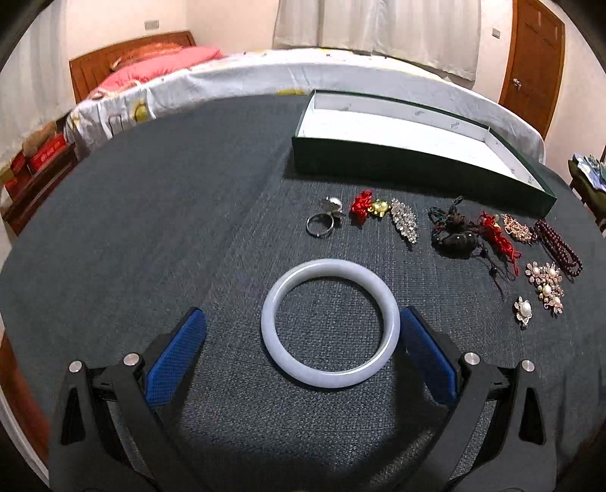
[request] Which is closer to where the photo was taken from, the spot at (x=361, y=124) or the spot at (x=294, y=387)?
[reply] the spot at (x=294, y=387)
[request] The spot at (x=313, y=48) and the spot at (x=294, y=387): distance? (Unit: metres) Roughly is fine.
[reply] about 2.06 metres
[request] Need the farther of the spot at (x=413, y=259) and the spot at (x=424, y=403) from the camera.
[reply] the spot at (x=413, y=259)
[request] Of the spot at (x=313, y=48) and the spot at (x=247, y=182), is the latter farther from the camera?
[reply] no
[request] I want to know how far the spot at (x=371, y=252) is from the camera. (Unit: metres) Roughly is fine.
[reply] about 0.14 metres
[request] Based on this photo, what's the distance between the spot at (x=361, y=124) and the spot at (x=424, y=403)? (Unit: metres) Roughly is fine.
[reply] about 0.32 metres
